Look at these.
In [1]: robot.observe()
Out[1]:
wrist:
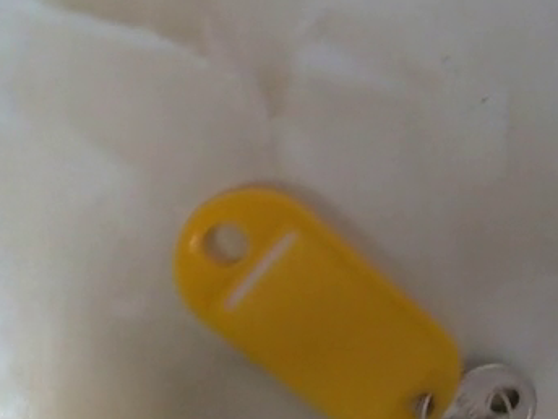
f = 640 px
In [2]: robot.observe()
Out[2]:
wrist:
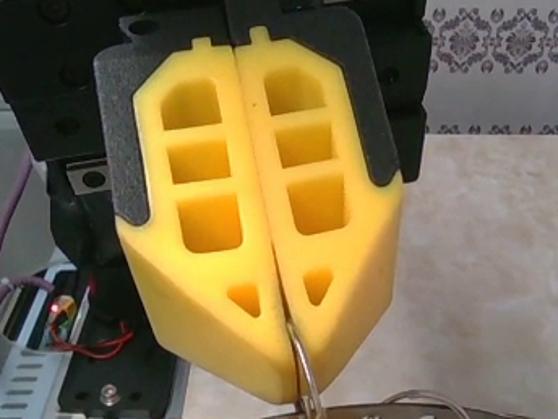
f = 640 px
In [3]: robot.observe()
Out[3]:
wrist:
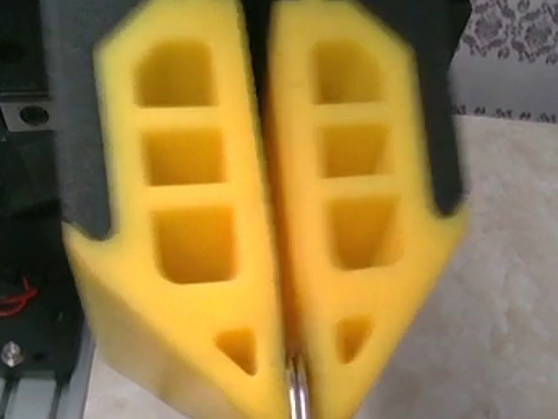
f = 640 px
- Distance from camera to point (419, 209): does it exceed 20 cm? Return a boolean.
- false
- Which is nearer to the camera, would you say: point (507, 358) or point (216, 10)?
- point (216, 10)
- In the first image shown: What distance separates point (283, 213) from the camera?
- 8.8 cm
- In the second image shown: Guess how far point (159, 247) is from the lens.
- 10.7 cm
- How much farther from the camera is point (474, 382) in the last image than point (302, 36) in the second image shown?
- 30.5 cm
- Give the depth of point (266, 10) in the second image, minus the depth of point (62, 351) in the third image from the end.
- 3.9 cm
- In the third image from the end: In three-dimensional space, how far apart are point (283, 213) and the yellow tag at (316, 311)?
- 1.5 cm
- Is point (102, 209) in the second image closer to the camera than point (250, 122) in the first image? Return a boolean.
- false
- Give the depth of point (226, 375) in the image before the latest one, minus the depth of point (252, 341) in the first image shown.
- 2.1 cm
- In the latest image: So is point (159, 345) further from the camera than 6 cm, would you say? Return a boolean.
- true
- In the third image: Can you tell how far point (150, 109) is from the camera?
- 8.6 cm
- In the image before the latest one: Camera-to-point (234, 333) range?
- 10.1 cm
